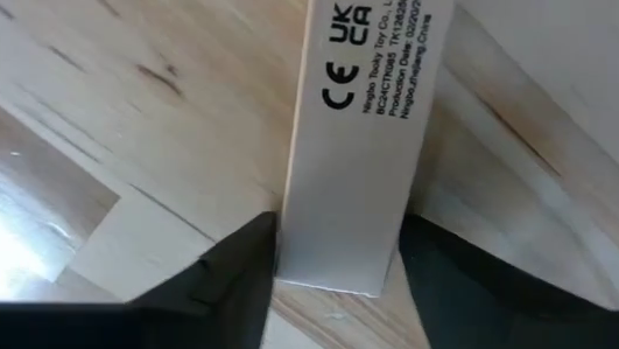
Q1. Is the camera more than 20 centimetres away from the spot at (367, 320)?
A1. Nope.

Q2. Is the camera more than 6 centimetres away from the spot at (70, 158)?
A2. Yep.

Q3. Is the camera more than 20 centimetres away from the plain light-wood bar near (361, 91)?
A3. Nope.

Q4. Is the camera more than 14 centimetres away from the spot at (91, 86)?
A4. Nope.

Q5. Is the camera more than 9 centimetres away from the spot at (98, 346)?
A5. Nope.

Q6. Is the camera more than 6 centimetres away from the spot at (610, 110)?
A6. Yep.

